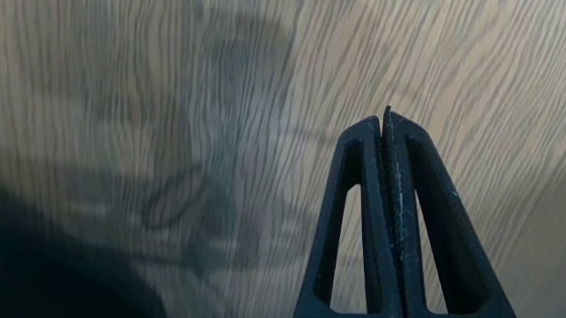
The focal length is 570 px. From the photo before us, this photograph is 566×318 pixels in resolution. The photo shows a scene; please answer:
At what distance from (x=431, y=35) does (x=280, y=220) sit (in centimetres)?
20.5

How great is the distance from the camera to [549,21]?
365mm

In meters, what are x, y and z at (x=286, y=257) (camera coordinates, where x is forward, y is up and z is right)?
(0.517, -0.090, 0.004)

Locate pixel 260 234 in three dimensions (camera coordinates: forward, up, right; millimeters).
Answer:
(502, -66, -19)

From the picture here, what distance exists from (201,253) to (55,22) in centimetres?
23.1

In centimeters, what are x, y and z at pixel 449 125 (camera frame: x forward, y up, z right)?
(41.9, 2.6, 12.7)

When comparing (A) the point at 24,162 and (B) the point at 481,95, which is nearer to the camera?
(B) the point at 481,95

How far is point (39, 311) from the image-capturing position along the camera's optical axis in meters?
0.435

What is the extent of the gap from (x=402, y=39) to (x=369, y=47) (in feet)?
0.079

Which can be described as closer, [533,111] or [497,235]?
[533,111]

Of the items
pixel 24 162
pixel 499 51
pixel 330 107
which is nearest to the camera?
pixel 499 51

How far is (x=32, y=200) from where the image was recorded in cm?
50.1

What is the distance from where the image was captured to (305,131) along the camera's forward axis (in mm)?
435

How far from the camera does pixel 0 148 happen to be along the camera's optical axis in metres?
0.471

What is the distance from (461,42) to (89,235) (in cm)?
36.1

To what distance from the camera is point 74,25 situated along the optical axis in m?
0.402

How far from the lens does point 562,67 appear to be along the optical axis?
0.383 meters

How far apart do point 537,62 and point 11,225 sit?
0.461 m

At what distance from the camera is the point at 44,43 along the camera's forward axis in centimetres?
41.3

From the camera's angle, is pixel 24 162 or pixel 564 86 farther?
pixel 24 162

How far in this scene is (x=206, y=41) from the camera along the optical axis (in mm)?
400

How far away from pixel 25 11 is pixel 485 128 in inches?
13.42

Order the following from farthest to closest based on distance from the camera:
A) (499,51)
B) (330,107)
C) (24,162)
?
(24,162) → (330,107) → (499,51)
